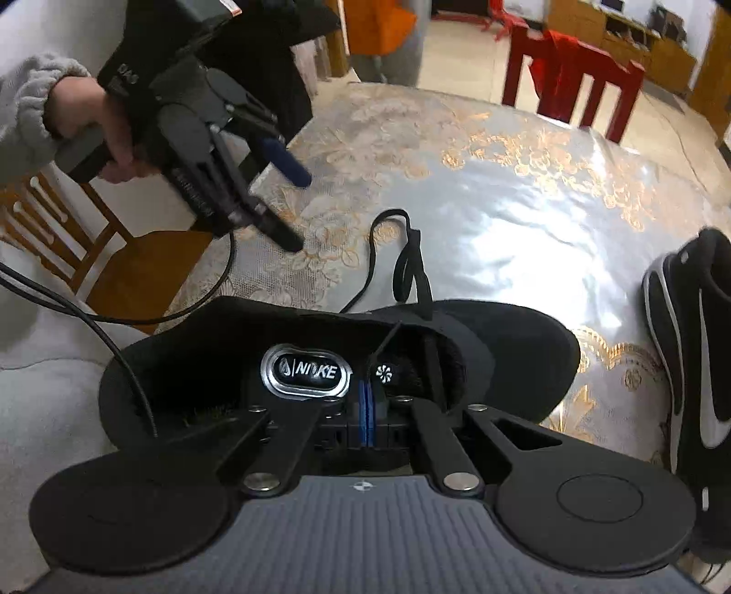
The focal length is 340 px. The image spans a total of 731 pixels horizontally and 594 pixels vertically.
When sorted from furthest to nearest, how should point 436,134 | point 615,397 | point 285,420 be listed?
point 436,134, point 615,397, point 285,420

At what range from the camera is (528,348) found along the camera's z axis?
0.189 m

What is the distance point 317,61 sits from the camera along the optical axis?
1.807 m

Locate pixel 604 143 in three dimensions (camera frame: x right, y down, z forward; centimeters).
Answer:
(35.0, -22.6, 36.9)

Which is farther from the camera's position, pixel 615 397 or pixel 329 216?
pixel 329 216

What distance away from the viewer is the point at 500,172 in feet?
1.141

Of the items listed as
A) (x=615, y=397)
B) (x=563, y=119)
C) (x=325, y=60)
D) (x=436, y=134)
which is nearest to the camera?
(x=615, y=397)

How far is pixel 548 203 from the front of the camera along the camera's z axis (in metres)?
0.320

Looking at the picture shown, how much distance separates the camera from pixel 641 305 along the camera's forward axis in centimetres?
25.1

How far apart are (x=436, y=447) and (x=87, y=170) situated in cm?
28.8

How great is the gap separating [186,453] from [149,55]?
19.8cm

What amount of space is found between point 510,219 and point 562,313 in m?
0.109

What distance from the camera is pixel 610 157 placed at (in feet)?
1.164

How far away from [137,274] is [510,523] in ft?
2.968

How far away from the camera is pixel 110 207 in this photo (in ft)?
2.636

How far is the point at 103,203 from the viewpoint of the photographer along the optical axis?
65.9 cm

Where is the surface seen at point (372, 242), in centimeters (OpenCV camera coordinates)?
(0.7, -5.1, 30.9)

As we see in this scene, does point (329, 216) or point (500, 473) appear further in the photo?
point (329, 216)

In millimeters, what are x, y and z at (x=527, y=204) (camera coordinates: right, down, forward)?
(171, -100, 321)

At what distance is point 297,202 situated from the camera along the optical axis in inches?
13.70

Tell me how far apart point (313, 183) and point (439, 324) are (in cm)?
24.0

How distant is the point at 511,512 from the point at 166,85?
243 millimetres
